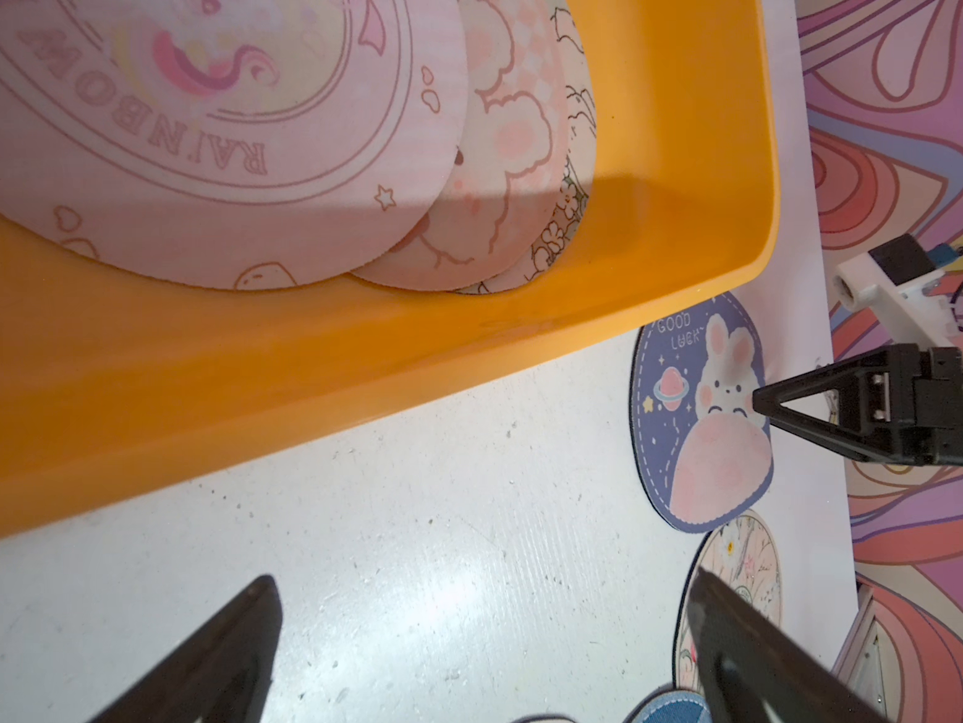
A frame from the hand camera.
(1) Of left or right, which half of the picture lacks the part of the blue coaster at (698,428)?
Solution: left
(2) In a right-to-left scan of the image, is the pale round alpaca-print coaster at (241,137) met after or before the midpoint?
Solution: after
